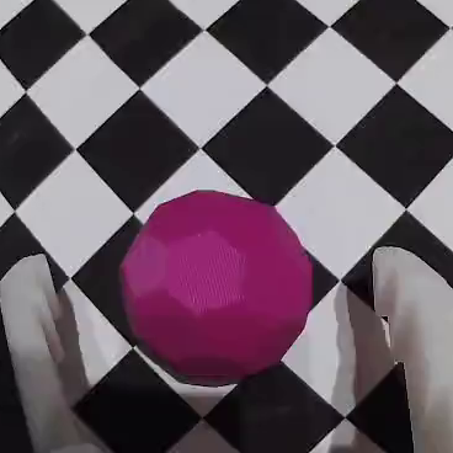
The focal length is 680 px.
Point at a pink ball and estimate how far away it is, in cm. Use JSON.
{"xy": [216, 268], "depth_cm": 10.3}
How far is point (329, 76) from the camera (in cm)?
14.8
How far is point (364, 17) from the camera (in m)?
0.153
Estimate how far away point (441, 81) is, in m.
0.148
